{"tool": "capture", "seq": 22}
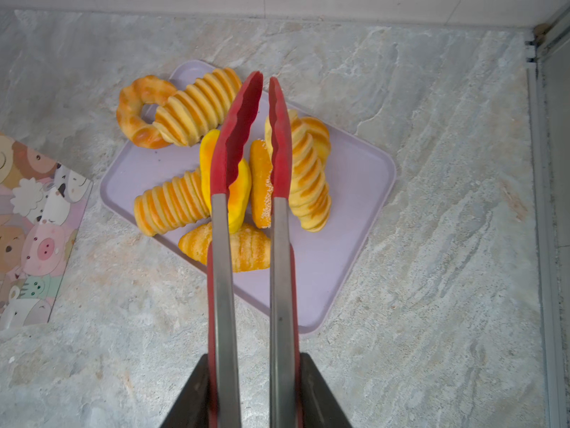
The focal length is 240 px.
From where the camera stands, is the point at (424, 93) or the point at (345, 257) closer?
the point at (345, 257)
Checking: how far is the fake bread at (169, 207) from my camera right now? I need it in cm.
~30.3 cm
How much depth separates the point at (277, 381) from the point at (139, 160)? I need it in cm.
~28.3 cm
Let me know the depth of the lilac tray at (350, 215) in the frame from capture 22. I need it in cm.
~35.4 cm
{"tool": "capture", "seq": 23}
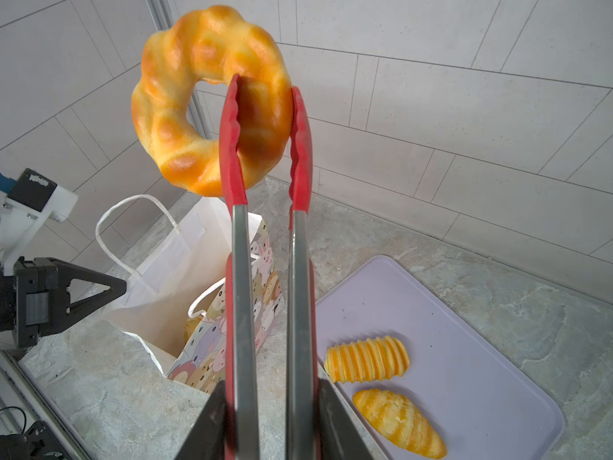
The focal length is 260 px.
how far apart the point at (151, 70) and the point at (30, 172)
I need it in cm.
~20.0 cm
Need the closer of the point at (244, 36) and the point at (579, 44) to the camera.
the point at (244, 36)
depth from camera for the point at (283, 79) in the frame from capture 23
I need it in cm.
~13.4 cm
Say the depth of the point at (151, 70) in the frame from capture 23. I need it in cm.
~14.4 cm
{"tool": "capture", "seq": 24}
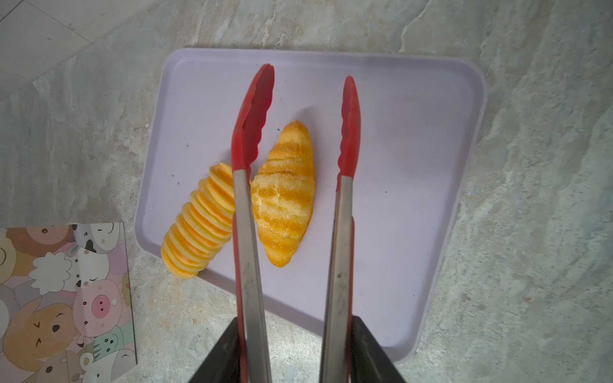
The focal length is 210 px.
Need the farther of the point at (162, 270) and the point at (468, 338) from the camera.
the point at (162, 270)
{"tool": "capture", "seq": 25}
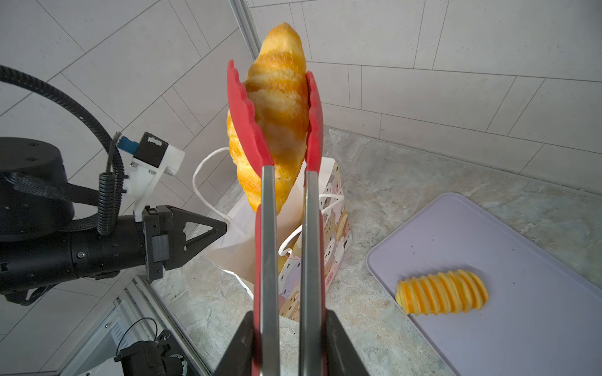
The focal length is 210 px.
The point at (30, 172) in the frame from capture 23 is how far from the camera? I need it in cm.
~22.3 cm
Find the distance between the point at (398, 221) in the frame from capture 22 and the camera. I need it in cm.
~35.8 cm
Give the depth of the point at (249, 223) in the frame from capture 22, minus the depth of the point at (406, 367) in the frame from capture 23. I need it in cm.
-14.8 cm
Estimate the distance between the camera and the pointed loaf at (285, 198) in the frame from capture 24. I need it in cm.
~19.9 cm
